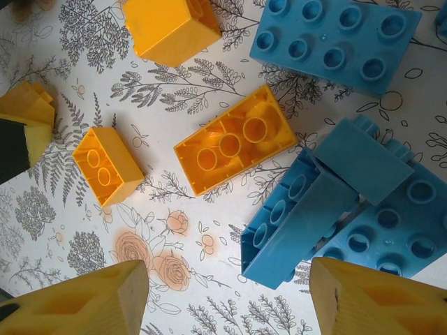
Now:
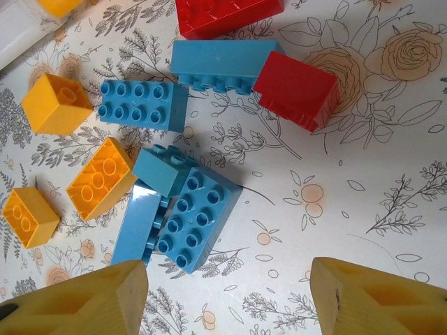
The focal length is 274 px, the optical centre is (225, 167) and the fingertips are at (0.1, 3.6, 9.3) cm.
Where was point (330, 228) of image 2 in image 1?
out of view
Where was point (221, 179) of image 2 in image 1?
out of view
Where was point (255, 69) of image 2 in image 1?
out of view
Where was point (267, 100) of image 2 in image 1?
out of view
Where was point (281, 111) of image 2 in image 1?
out of view
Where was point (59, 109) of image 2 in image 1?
[187, 26]
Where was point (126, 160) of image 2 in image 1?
[288, 126]
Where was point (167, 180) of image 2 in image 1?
[390, 181]
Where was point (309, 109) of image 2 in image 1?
out of view
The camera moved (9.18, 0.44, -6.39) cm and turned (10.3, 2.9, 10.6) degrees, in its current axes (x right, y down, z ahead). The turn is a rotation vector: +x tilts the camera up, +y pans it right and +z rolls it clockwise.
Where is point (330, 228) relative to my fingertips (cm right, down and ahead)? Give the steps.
Same point in image 1: out of view, so can't triangulate
Estimated depth: about 15.8 cm
Right of the camera = (x - centre x) * depth / focal length = (330 - 225) * 15.8 / 274 = 6.1 cm
Down from the camera = (y - centre y) * depth / focal length = (228 - 167) * 15.8 / 274 = 3.5 cm
Offset = (right, down, depth) - fingertips = (6.1, 3.5, 15.8) - (0.1, 3.6, 9.3) = (6.0, -0.1, 6.5) cm
Between the fingers? no
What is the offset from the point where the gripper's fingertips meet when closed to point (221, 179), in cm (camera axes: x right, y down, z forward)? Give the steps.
Same point in image 1: out of view, so can't triangulate
Estimated depth: about 17.5 cm
Right of the camera = (x - centre x) * depth / focal length = (221 - 225) * 17.5 / 274 = -0.3 cm
Down from the camera = (y - centre y) * depth / focal length = (179 - 167) * 17.5 / 274 = 0.8 cm
Offset = (right, down, depth) - fingertips = (-0.3, 0.8, 17.5) - (0.1, 3.6, 9.3) = (-0.4, -2.8, 8.2) cm
Between the fingers? no
